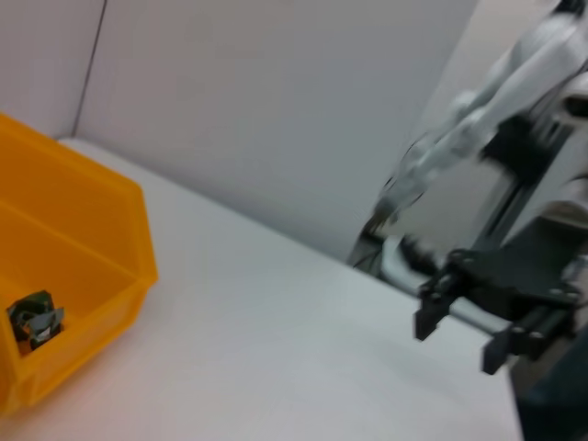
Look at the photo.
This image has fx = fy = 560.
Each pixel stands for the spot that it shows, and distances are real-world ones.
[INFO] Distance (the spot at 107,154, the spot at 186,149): 10.1 centimetres
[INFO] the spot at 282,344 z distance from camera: 50.0 centimetres
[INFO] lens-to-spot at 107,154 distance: 72.4 centimetres
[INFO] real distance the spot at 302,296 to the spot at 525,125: 136.6 centimetres
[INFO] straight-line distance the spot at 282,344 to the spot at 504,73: 157.4 centimetres
